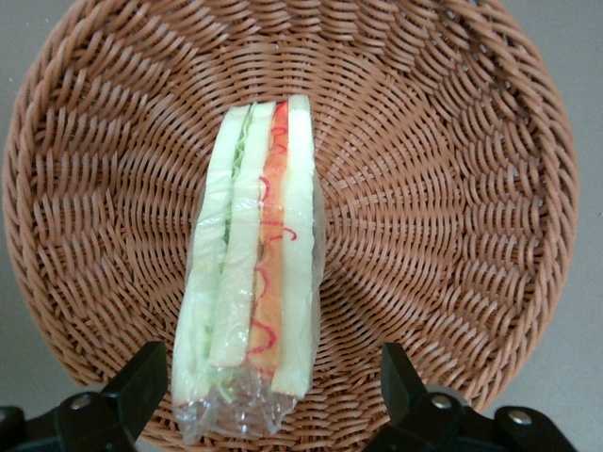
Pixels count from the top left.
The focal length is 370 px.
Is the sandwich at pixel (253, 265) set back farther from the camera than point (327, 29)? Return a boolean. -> false
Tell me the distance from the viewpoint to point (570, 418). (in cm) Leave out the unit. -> 26.3
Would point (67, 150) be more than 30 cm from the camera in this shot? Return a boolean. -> false
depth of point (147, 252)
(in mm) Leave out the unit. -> 237
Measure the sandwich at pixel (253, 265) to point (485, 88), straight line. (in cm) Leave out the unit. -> 14.8
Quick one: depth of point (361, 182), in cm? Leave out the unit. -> 22.7
